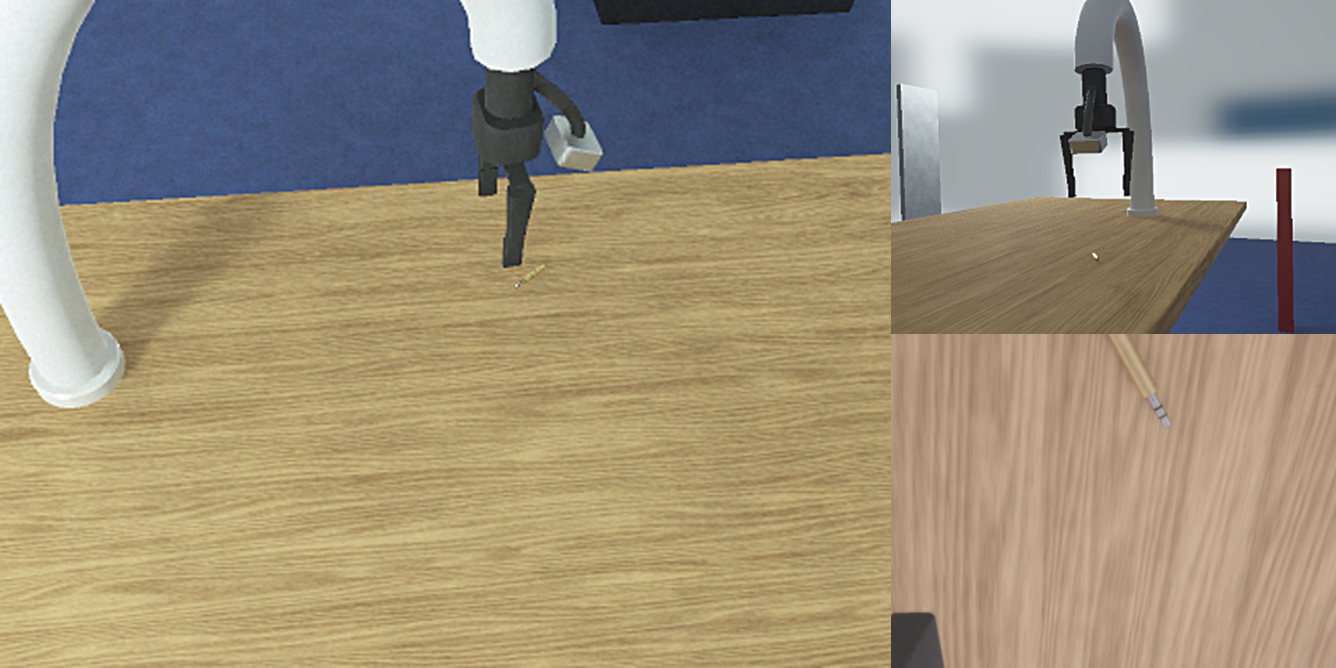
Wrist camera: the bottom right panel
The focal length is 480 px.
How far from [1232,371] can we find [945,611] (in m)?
0.16

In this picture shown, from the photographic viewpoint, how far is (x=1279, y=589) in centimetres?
20.3

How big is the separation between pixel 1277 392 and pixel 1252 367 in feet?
0.04

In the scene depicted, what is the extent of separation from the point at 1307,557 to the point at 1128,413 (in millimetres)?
96

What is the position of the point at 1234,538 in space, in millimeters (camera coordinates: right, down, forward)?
(50, 15, 194)

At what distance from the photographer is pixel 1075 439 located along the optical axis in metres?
0.18

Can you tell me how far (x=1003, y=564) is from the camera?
202mm

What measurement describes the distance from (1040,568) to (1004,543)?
0.060 feet

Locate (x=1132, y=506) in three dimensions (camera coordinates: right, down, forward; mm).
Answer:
(8, 2, 190)

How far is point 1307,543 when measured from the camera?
7.64 inches

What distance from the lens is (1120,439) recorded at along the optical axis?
7.07 inches

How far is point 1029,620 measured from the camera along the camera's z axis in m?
0.21

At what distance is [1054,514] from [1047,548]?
0.62 inches

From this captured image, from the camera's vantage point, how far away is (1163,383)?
17.1 centimetres

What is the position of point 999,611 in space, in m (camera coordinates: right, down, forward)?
(-0.050, 0.048, 0.211)

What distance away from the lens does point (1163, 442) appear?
0.18 meters

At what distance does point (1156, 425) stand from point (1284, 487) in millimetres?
57

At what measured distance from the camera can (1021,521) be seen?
7.63 inches
